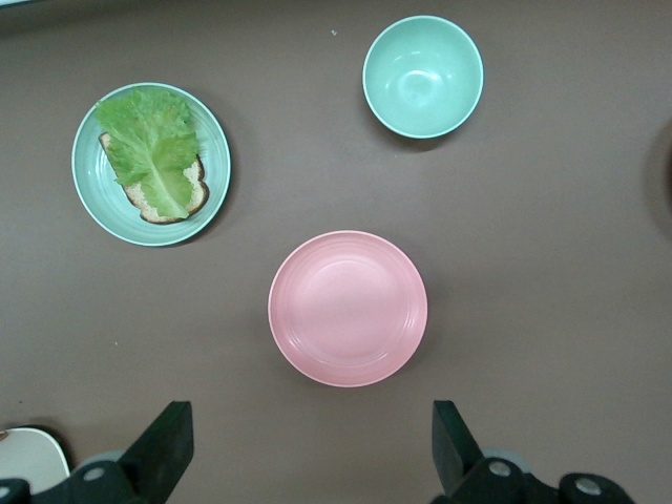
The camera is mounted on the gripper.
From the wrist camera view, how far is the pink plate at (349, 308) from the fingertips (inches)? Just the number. 14.2
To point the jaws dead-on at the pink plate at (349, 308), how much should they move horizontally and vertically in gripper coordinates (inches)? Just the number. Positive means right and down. 0.9, 1.4
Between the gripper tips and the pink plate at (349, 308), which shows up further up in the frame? the pink plate at (349, 308)
